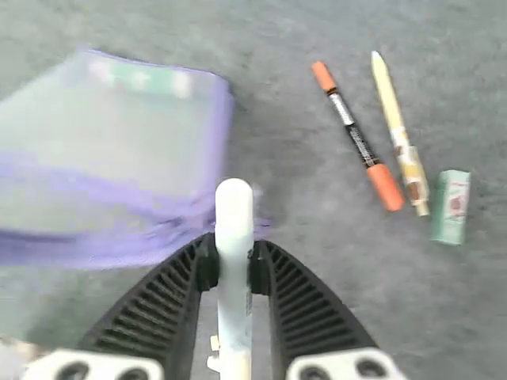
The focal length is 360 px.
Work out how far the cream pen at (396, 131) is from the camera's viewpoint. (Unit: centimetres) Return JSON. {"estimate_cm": 30.0}
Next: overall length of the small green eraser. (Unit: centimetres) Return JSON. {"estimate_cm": 6.0}
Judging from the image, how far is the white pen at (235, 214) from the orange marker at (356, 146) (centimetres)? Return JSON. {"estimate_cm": 21.1}
